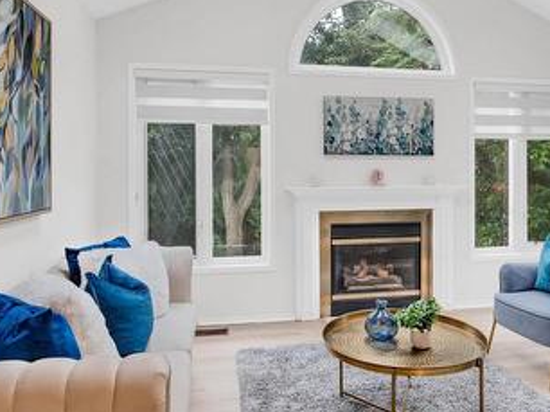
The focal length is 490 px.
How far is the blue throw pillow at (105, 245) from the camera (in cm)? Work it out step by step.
Endpoints: (68, 279), (125, 236)
Real size ≈ 36.8 cm
Apparent size = √((125 − 68)² + (279 − 236)²) = 71 px
Distance = focal length × real size / apparent size = 490 × 36.8 / 71 = 254.0 cm
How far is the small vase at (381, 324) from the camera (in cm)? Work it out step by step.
Endpoints: (381, 298), (381, 344)
Real size ≈ 22.8 cm
Apparent size = 344 − 298 = 46 px
Distance = focal length × real size / apparent size = 490 × 22.8 / 46 = 242.9 cm
